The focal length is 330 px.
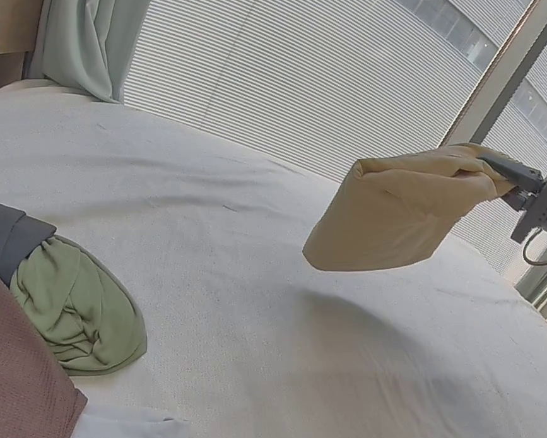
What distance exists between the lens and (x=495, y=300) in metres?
0.827

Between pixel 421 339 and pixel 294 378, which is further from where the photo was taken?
pixel 421 339

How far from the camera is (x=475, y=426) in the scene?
0.297 metres

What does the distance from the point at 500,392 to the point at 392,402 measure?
0.245 m

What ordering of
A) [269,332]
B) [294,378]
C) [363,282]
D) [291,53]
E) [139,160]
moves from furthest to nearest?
[291,53] → [139,160] → [363,282] → [269,332] → [294,378]

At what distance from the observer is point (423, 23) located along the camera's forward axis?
118.1 cm

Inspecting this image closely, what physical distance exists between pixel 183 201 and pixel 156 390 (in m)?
0.362

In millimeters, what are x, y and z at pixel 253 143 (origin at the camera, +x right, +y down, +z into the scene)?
(-79, -281, 1284)

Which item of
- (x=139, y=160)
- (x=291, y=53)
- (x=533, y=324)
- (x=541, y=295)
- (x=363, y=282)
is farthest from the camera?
(x=541, y=295)

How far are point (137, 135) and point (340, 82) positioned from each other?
77.0cm

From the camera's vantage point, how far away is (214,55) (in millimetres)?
1142

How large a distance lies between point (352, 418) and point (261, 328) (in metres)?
0.138

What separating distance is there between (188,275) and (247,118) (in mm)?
951

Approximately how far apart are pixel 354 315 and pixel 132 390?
0.311 metres

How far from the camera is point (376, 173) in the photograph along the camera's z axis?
299 millimetres

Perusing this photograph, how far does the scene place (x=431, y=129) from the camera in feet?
4.490

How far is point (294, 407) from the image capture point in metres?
0.264

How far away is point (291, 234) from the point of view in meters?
0.616

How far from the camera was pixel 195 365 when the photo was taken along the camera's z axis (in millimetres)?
279

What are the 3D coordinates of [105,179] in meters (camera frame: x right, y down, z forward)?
(-0.265, -0.071, 0.530)

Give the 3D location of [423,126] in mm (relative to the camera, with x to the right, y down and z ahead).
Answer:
(618, -433, 1356)

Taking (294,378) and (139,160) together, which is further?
(139,160)
